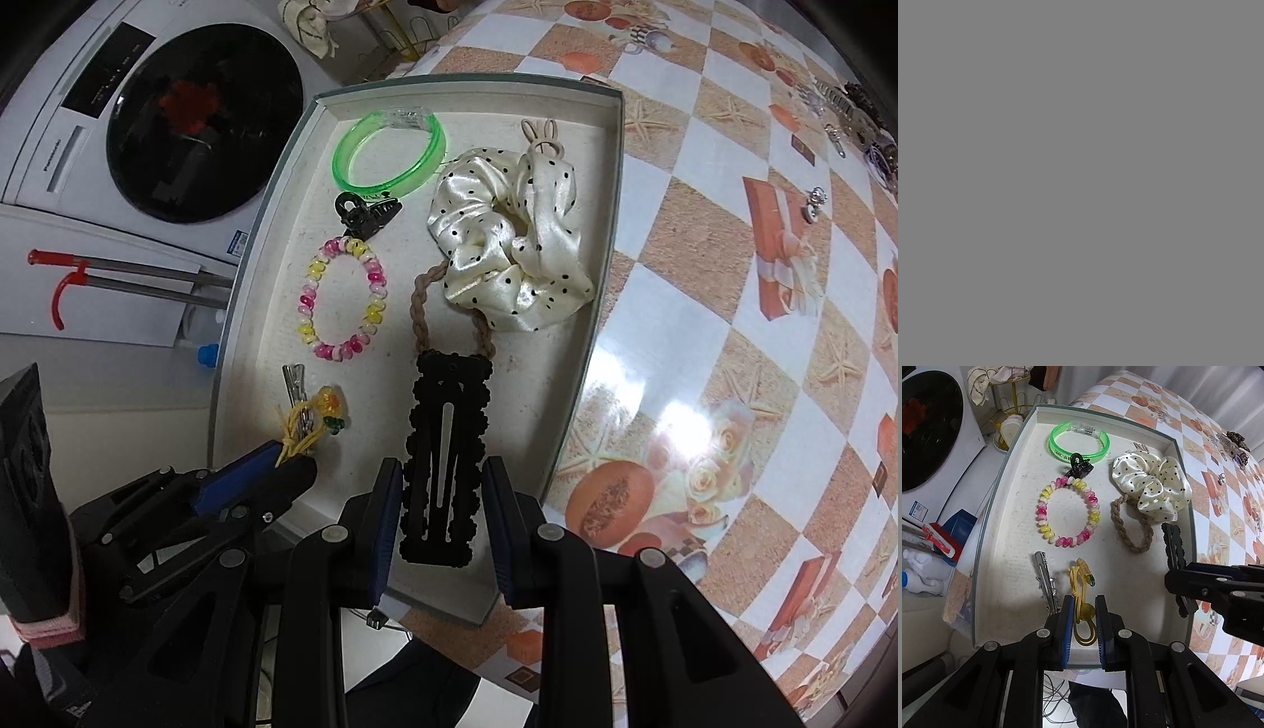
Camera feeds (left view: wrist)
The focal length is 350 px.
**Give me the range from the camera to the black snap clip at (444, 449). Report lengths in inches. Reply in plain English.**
The distance from the camera to the black snap clip at (444, 449) is 4.8 in.

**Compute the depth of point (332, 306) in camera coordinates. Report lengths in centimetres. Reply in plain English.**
The z-distance from the camera to point (332, 306) is 20.1 cm.

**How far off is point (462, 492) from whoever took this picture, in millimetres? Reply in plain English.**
From the viewpoint of this photo, point (462, 492) is 120 mm away.

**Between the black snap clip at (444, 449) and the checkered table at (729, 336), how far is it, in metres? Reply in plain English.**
In the real scene, the checkered table at (729, 336) and the black snap clip at (444, 449) are separated by 0.158 m, point to point.

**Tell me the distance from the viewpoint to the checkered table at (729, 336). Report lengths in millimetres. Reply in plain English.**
The checkered table at (729, 336) has a depth from the camera of 132 mm.

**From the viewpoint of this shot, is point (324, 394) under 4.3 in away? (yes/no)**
no

